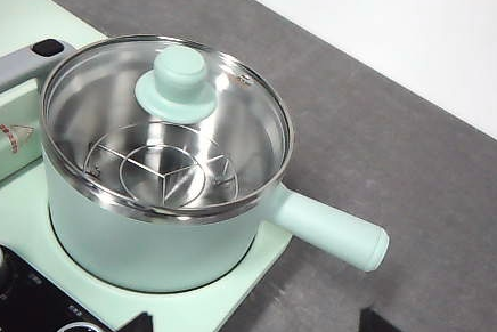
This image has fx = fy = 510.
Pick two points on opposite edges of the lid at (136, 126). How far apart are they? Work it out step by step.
True span ≈ 15.3 cm
Edges: (42, 120), (292, 137)
Span in pixels = √((292 - 42)² + (137 - 120)²) = 251 px
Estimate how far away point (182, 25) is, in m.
0.639
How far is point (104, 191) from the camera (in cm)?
28.1
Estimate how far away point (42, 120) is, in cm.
30.1
